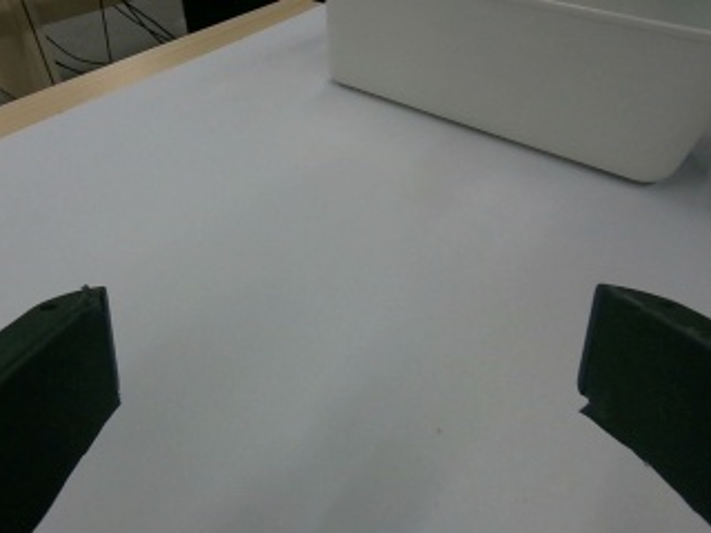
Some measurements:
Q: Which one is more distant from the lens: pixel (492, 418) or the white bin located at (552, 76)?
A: white bin located at (552, 76)
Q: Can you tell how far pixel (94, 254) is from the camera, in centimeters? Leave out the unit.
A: 25.3
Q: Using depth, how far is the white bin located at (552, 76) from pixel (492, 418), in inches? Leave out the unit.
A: 8.7
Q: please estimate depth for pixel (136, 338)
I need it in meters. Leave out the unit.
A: 0.217
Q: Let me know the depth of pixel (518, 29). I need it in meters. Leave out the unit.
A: 0.307
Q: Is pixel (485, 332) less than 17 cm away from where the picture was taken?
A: no
